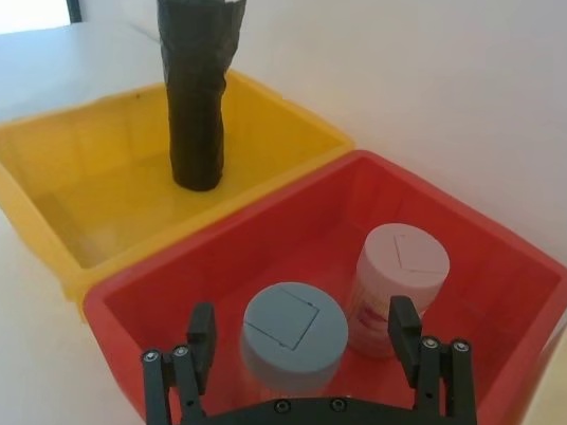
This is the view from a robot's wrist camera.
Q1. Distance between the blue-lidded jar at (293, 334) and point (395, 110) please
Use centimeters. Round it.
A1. 27

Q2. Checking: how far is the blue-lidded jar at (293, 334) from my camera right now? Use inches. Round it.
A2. 7

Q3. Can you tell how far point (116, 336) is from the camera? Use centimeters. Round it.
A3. 19

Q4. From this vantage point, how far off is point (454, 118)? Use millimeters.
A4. 359

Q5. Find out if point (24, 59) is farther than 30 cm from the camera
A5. Yes

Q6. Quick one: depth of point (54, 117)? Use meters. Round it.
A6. 0.33

